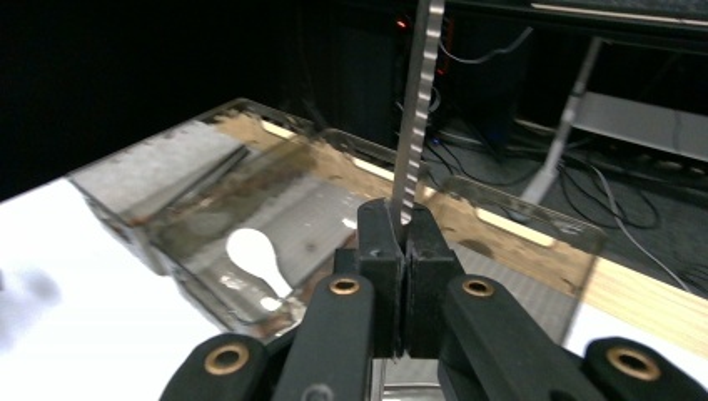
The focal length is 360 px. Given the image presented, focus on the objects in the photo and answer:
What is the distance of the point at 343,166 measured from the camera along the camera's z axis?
0.504m

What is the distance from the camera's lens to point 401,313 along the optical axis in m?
0.082

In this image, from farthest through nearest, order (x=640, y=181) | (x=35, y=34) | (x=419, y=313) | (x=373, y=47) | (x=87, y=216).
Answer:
(x=640, y=181), (x=373, y=47), (x=35, y=34), (x=87, y=216), (x=419, y=313)

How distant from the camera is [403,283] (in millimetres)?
81

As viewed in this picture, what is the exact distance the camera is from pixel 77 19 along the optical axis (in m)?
0.768

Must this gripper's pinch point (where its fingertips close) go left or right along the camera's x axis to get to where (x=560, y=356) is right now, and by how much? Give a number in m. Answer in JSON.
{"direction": "right", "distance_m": 0.021}

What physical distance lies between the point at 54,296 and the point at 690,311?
0.649 m

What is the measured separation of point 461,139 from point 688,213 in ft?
3.070

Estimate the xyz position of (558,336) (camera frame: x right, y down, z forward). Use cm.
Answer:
(18.4, 12.2, 32.4)

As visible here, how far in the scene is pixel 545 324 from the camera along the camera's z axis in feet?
1.094

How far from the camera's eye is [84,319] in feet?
1.172

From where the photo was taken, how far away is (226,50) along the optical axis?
1206mm

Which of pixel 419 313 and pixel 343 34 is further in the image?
pixel 343 34

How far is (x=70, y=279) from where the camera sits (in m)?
0.398

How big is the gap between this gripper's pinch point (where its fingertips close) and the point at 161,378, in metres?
0.299

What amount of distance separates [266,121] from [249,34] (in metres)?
0.894

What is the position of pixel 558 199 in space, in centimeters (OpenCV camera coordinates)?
(84.9, -0.4, 149.8)

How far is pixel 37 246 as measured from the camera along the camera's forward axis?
44.0 cm

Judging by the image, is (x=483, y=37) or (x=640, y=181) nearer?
(x=483, y=37)

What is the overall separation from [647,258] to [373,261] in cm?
156.0

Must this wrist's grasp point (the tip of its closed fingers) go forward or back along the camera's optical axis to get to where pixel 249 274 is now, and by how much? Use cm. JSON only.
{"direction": "forward", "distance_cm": 27.8}

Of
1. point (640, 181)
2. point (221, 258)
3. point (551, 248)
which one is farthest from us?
point (640, 181)

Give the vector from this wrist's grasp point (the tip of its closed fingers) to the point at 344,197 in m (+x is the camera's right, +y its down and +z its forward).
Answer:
(-0.021, -0.010, 0.375)

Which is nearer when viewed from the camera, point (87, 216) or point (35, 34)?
point (87, 216)

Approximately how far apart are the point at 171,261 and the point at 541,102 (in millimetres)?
2001

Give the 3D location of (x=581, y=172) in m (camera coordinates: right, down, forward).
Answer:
(1.026, -0.125, 1.623)

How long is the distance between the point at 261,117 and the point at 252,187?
20.2cm
